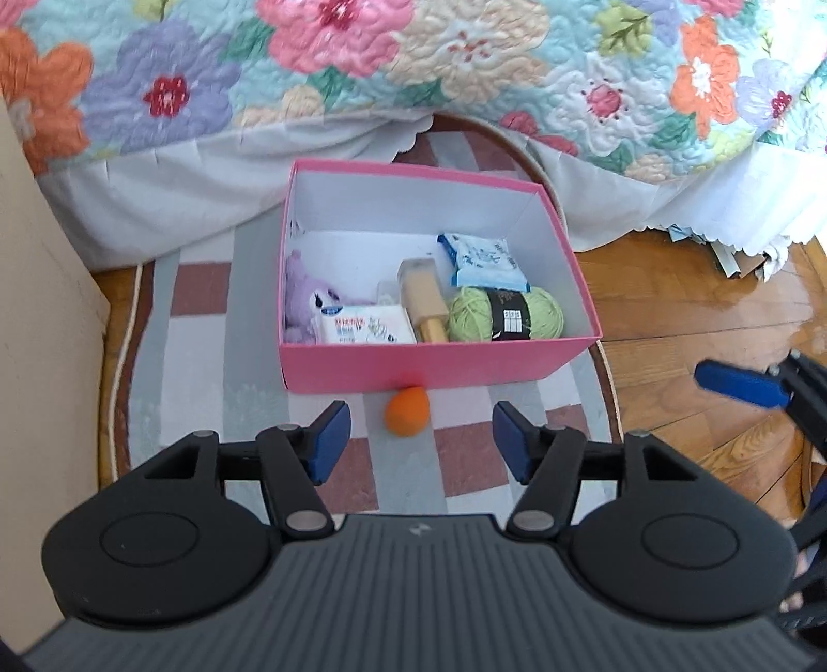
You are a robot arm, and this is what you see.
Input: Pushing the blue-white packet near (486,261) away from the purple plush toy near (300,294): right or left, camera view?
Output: right
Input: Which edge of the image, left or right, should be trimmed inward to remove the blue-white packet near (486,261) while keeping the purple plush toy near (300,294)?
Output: right
